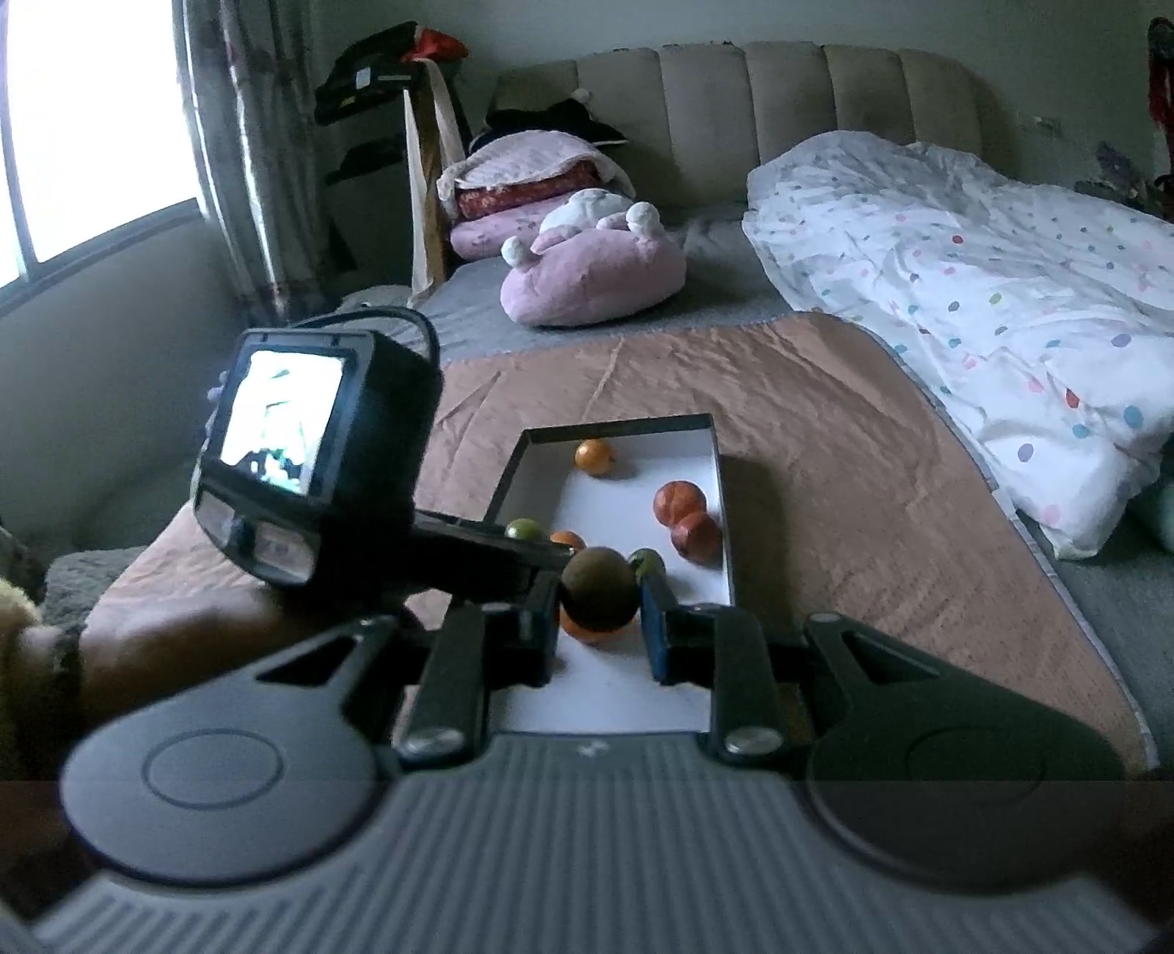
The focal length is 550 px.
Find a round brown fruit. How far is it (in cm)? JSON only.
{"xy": [679, 498], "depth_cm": 41.0}
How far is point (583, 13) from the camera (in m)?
1.641
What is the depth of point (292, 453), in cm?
14.7
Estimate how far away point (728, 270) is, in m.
1.014
